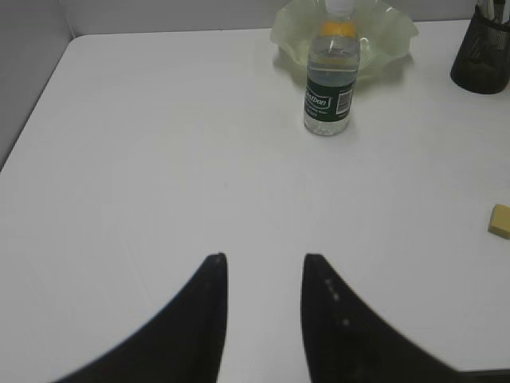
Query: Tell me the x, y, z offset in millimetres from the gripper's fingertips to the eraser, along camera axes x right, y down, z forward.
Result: (244, 13, 279)
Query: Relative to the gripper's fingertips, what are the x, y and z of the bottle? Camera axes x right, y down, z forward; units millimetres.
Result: (84, -145, 319)
